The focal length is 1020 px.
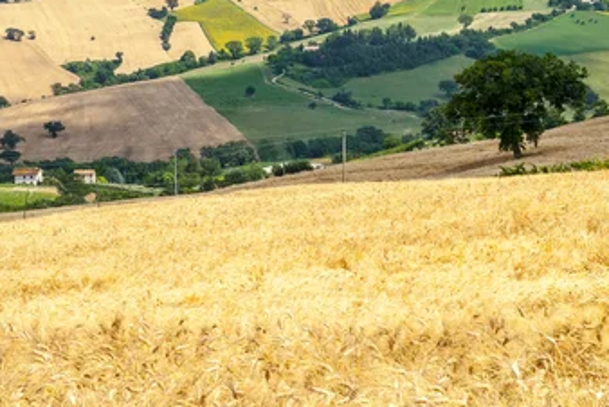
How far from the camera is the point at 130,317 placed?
10782 mm

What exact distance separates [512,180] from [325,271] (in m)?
22.5

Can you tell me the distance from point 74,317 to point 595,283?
5.72m

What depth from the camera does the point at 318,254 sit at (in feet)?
56.8

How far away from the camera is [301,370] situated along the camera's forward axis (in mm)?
8373

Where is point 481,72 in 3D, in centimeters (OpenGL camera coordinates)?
(1366, 1005, -7799)

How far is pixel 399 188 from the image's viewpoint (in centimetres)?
3803

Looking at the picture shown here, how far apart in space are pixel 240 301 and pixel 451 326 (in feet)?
9.82

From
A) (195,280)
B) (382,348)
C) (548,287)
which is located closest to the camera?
(382,348)

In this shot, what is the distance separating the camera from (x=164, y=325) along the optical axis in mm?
10351

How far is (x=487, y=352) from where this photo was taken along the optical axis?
8.63m

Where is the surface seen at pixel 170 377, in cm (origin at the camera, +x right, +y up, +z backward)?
(-109, -141, -832)

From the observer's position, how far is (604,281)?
37.5 ft

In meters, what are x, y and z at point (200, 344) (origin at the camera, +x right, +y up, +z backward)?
(-0.97, -1.32, -9.60)

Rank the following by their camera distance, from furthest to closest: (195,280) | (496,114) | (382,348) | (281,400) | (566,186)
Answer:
(496,114)
(566,186)
(195,280)
(382,348)
(281,400)

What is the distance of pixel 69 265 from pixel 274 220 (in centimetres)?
797

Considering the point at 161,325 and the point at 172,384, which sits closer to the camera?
the point at 172,384

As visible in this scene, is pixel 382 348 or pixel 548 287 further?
pixel 548 287

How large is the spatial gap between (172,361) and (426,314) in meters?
2.51

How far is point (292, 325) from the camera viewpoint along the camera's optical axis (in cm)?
979

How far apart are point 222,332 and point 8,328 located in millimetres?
2352

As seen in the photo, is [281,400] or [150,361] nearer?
[281,400]

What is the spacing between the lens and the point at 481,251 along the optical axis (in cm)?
1548
